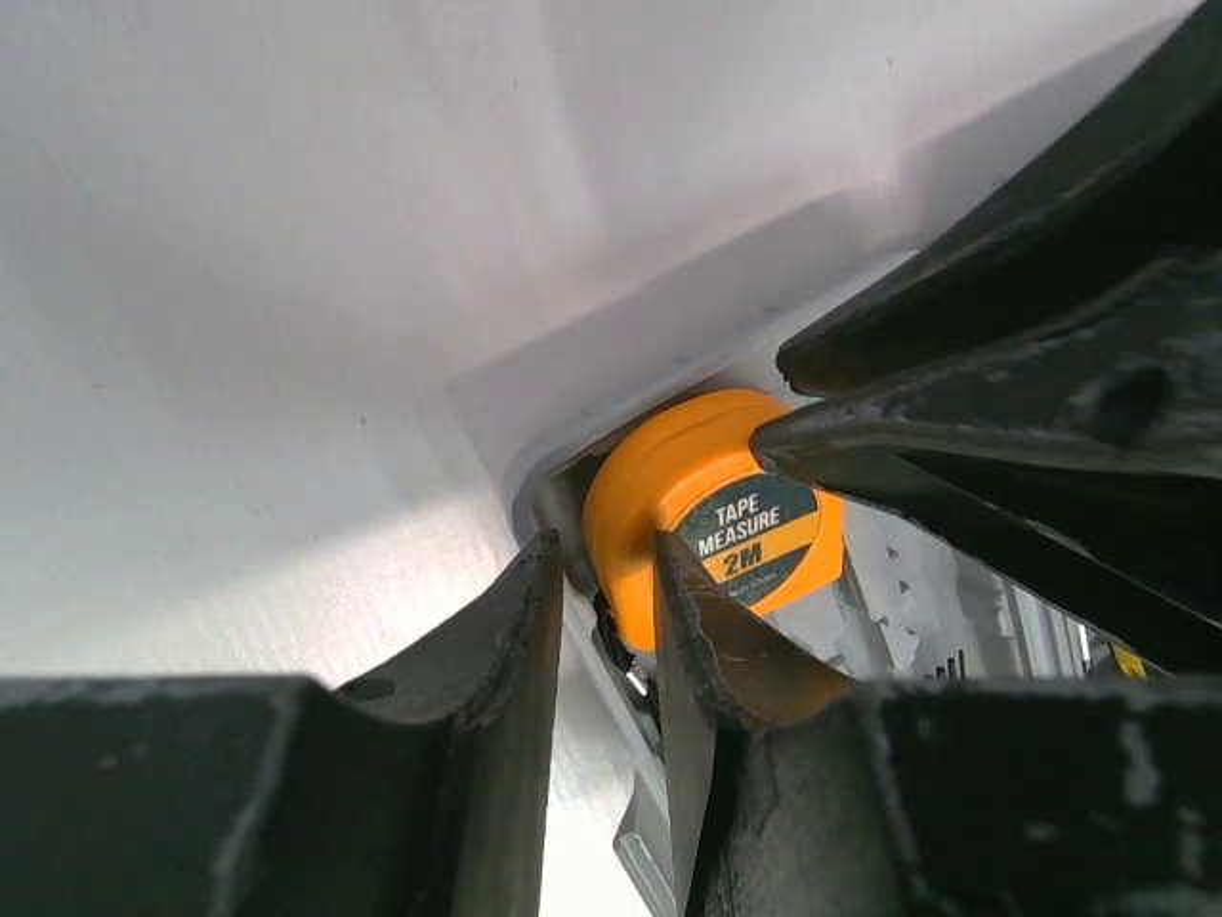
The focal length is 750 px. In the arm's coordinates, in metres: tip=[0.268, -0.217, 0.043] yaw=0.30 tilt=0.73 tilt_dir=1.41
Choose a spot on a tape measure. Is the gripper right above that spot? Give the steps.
Tape measure: at (684, 476)
Spot straight below the gripper: (587, 536)
Error right in the image ≈ 0.017 m
Error up in the image ≈ 0.014 m
Image right, in the arm's axes = (cos(yaw), sin(yaw)) = (cos(0.30), sin(0.30)) = (0.955, 0.296)
Image up, in the arm's axes = (-sin(yaw), cos(yaw)) = (-0.296, 0.955)
Move = error right × image right + error up × image up = 0.017 × (0.955, 0.296) + 0.014 × (-0.296, 0.955) = (0.012, 0.018) m
Goal = tip + move = (0.268, -0.217) + (0.012, 0.018) = (0.280, -0.199) m
Distance to move = √(0.012² + 0.018²) = 0.022 m
Lined up (within 0.02 m)? 0.022 ≥ 0.02, so no
